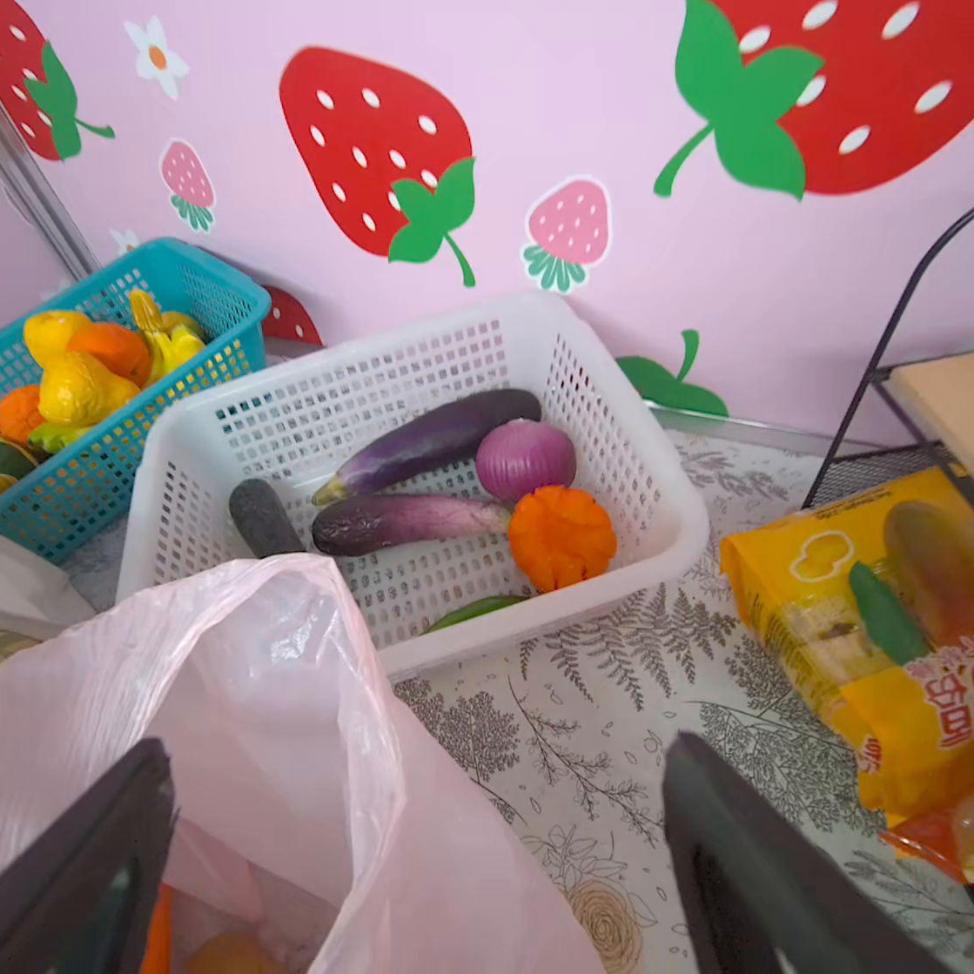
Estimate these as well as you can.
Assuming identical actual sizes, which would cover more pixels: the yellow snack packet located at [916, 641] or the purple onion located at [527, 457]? the yellow snack packet
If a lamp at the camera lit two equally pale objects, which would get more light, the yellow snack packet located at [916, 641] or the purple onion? the yellow snack packet
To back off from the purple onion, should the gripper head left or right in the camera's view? left
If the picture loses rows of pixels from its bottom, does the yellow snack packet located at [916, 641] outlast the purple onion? no
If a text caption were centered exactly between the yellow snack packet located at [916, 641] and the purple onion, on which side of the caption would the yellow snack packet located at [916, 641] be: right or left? right
